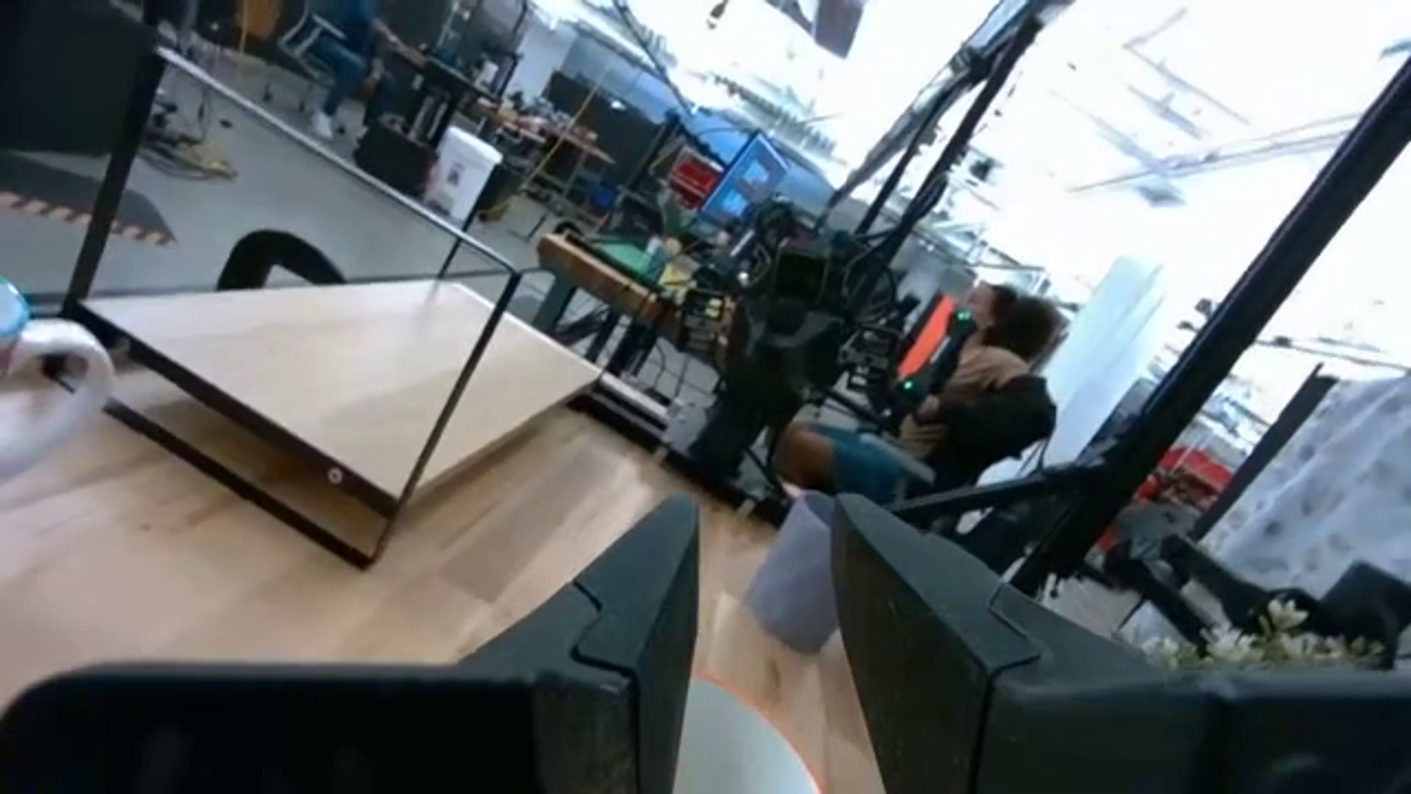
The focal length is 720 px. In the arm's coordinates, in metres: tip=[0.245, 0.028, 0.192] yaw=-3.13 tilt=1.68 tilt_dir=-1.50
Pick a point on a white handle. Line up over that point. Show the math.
White handle: pixel (51, 338)
Where the gripper would land: below the picture
Error right in the picture ≈ -0.211 m
Error up in the picture ≈ 0.139 m
Picture right, in the arm's axes = (cos(yaw), sin(yaw)) = (cos(-3.13), sin(-3.13)) = (-1.000, -0.012)
Picture up, in the arm's axes = (-sin(yaw), cos(yaw)) = (0.012, -1.000)
Move = error right * picture right + error up * picture up = -0.211 * (-1.000, -0.012) + 0.139 * (0.012, -1.000) = (0.213, -0.136) m
Goal = tip + move = (0.245, 0.028) + (0.213, -0.136) = (0.458, -0.108) m
Distance to move = sqrt(0.213^2 + (-0.136)^2) = 0.253 m
Lined up already (within 0.02 m)? 0.253 >= 0.02, so no
